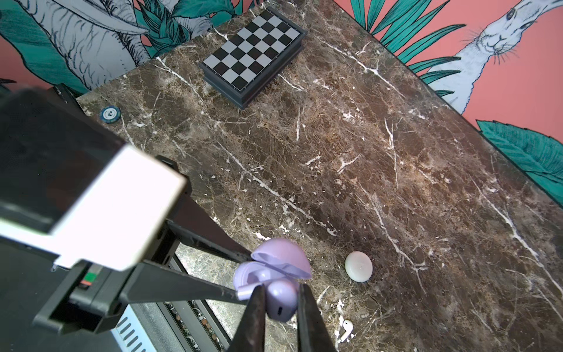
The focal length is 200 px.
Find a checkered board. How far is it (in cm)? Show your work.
Location: (261, 42)
Endpoints: (239, 30), (269, 66)
Span in pixels = √((269 − 239)² + (66 − 30)²) = 47 px
True span ≈ 11.5 cm
Depth = focal length × true span / span in pixels = 200 × 11.5 / 47 = 48.9 cm
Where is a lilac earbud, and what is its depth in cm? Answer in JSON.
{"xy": [280, 265], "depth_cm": 13.1}
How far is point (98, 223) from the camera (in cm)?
5.3
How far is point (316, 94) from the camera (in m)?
0.488
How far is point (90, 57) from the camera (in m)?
0.431
